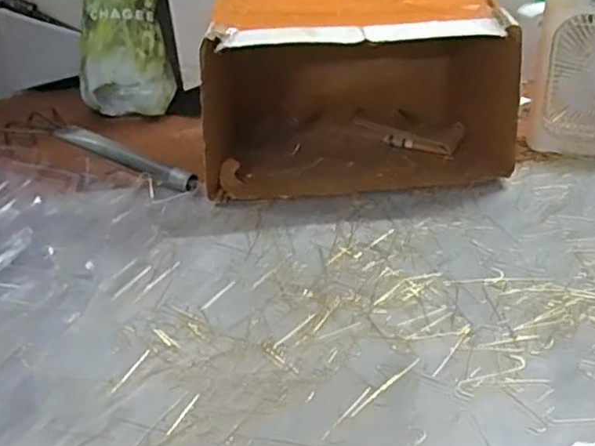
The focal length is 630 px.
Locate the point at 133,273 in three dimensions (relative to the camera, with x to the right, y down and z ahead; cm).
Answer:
(-16.1, 5.0, 64.4)

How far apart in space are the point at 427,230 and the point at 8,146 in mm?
608

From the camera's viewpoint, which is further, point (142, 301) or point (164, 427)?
point (142, 301)

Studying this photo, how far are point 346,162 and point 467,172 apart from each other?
5.90 inches

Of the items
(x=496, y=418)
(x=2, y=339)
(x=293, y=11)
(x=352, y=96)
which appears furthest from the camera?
(x=352, y=96)

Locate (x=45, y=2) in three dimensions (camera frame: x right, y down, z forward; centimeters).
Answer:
(-41.4, -36.5, 107.5)

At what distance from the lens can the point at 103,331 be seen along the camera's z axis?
0.576 m

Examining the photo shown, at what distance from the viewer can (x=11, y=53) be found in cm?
108.1

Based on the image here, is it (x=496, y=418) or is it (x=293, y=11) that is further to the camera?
(x=293, y=11)

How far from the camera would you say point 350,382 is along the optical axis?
0.493 meters

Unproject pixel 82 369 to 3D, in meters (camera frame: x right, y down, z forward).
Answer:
(-0.174, 0.120, 0.534)

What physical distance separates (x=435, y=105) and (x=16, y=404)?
65.7 centimetres

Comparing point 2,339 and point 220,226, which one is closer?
point 2,339

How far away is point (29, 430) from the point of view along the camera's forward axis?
488mm

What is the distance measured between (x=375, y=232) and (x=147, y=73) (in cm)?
48.5

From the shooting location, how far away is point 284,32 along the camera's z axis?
649 millimetres

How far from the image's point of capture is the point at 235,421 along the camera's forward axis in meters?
0.474

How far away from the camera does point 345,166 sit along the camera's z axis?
766 millimetres

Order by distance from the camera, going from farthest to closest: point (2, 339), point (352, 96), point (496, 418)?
1. point (352, 96)
2. point (2, 339)
3. point (496, 418)

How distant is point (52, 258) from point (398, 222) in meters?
0.359

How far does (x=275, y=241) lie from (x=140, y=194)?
0.645 feet

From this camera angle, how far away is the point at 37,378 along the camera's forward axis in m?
0.531

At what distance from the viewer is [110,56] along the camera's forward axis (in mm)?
943
